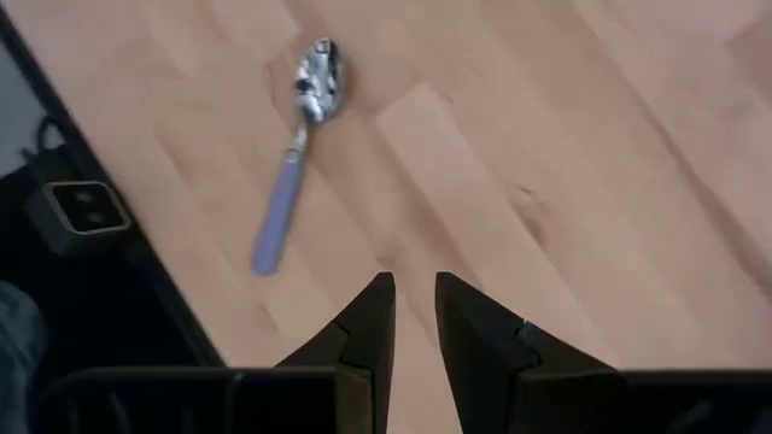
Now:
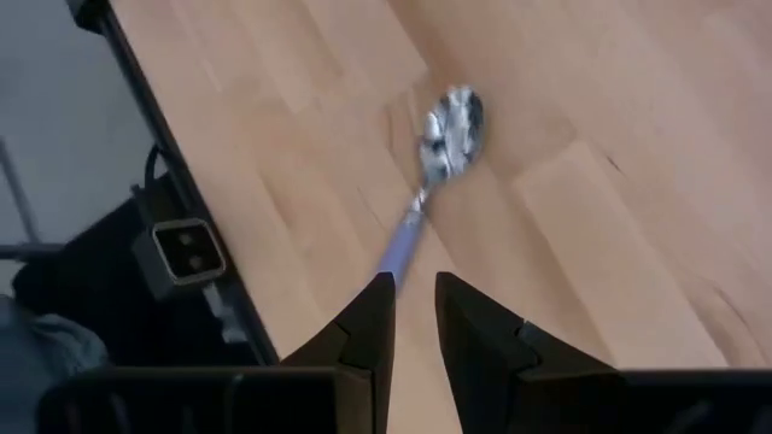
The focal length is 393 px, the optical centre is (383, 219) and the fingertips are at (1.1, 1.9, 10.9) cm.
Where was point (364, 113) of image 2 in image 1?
[248, 70]
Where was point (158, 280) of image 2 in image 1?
[55, 234]
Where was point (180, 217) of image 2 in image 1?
[77, 179]
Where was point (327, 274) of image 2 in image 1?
[227, 219]
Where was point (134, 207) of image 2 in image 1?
[25, 172]
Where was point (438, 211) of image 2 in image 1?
[315, 149]
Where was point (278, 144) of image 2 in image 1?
[171, 104]
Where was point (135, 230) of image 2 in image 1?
[28, 195]
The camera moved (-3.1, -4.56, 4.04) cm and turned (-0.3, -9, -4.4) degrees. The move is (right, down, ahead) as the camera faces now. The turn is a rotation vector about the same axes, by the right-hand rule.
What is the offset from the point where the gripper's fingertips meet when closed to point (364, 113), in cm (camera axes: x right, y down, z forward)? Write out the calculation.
In image 1: (248, 70)
Lens distortion: small
With the camera's turn undone = (248, 70) rotated by (0.3, 9, 4.4) degrees = (325, 66)
Parallax in y = 66 - 113 = -47 px
Pixels from centre = 66 - 219 = -153 px
Depth = (focal length * move down - pixels from centre * move ahead) / parallax = (393 * (-4.56) - (-153) * 4.04) / (-47) = (-1792.08 - (-618.12)) / (-47) = -1173.96 / (-47) = 25.0 cm
Right of the camera = (x - centre x) * depth / focal length = (364 - 383) * 25.0 / 393 = -1.2 cm
Down from the camera = (y - centre y) * depth / focal length = (113 - 219) * 25.0 / 393 = -6.7 cm
Offset = (right, down, depth) - fingertips = (-1.2, -6.7, 25.0) - (1.1, 1.9, 10.9) = (-2.3, -8.6, 14.1) cm
If I closed now, would that point be between the fingertips? no
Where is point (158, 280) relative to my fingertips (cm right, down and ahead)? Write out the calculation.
In image 1: (55, 234)
Lens distortion: small
With the camera's turn undone = (55, 234) rotated by (0.3, 9, 4.4) degrees = (148, 210)
Parallax in y = 210 - 280 = -70 px
Pixels from centre = 210 - 219 = -9 px
Depth = (focal length * move down - pixels from centre * move ahead) / parallax = (393 * (-4.56) - (-9) * 4.04) / (-70) = (-1792.08 - (-36.36)) / (-70) = -1755.72 / (-70) = 25.1 cm
Right of the camera = (x - centre x) * depth / focal length = (158 - 383) * 25.1 / 393 = -14.4 cm
Down from the camera = (y - centre y) * depth / focal length = (280 - 219) * 25.1 / 393 = 3.9 cm
Offset = (right, down, depth) - fingertips = (-14.4, 3.9, 25.1) - (1.1, 1.9, 10.9) = (-15.5, 2.0, 14.2) cm
If I closed now, would that point be between the fingertips? no
